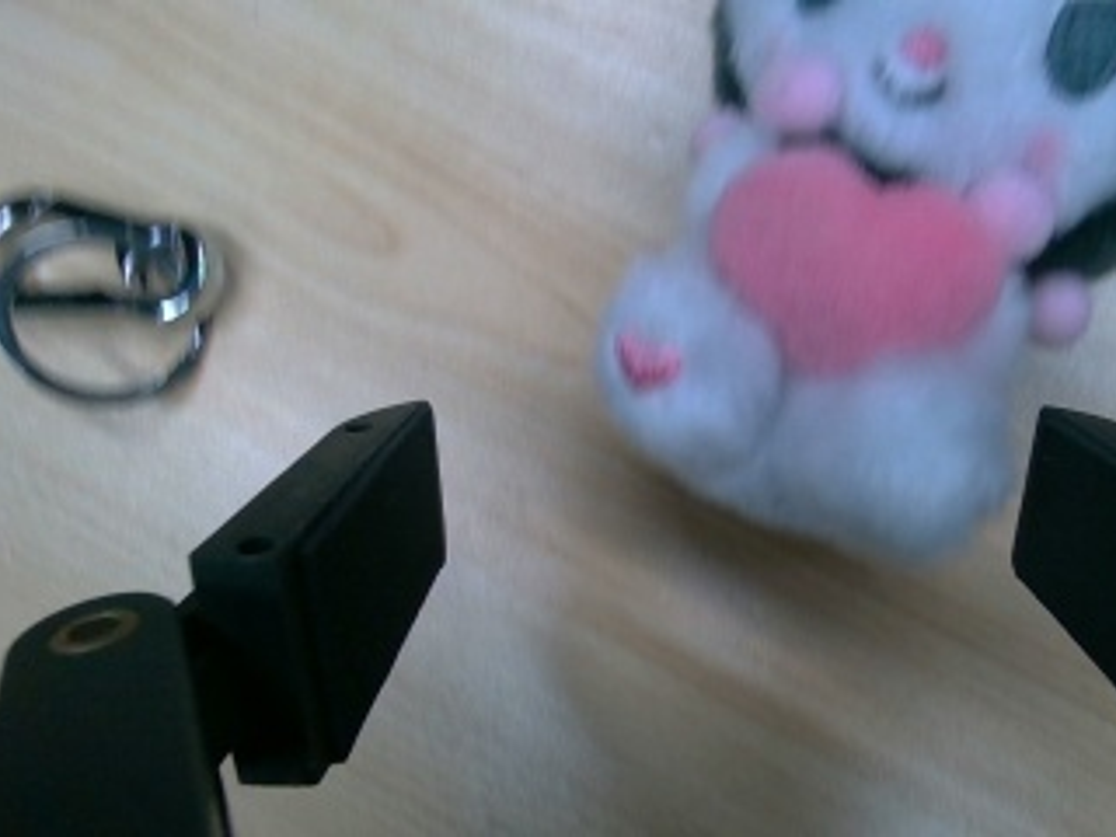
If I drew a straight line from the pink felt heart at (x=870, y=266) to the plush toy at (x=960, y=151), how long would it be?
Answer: 0.020 m
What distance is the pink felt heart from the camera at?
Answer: 0.077 m
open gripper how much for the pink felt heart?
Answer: 0.023 m
